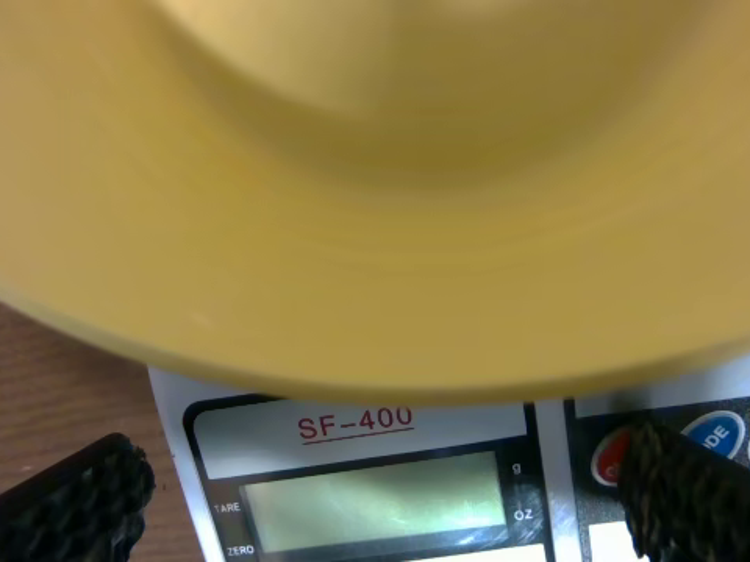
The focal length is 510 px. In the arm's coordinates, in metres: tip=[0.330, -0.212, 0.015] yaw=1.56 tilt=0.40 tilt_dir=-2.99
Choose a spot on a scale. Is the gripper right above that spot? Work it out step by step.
Scale: at (350, 425)
Going straight down, the gripper lands at: (381, 452)
Offset right in the image ≈ -0.006 m
Offset up in the image ≈ 0.005 m
Image right, in the arm's axes = (cos(yaw), sin(yaw)) = (cos(1.56), sin(1.56)) = (0.011, 1.000)
Image up, in the arm's axes = (-sin(yaw), cos(yaw)) = (-1.000, 0.011)
Move = offset right × image right + offset up × image up = -0.006 × (0.011, 1.000) + 0.005 × (-1.000, 0.011) = (-0.005, -0.006) m
New position = tip + move = (0.330, -0.212) + (-0.005, -0.006) = (0.325, -0.218) m
Distance to move = √((-0.005)² + (-0.006)²) = 0.008 m
Lined up (within 0.02 m)? 0.008 < 0.02, so yes
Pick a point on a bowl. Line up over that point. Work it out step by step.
Bowl: at (380, 188)
Going straight down, the gripper lands at: (381, 452)
Offset right in the image ≈ 0.001 m
Offset up in the image ≈ 0.049 m
Image right, in the arm's axes = (cos(yaw), sin(yaw)) = (cos(1.56), sin(1.56)) = (0.011, 1.000)
Image up, in the arm's axes = (-sin(yaw), cos(yaw)) = (-1.000, 0.011)
Move = offset right × image right + offset up × image up = 0.001 × (0.011, 1.000) + 0.049 × (-1.000, 0.011) = (-0.049, 0.002) m
New position = tip + move = (0.330, -0.212) + (-0.049, 0.002) = (0.281, -0.210) m
Distance to move = √((-0.049)² + 0.002²) = 0.049 m
Lined up before moving (within 0.02 m)? 0.049 ≥ 0.02, so no
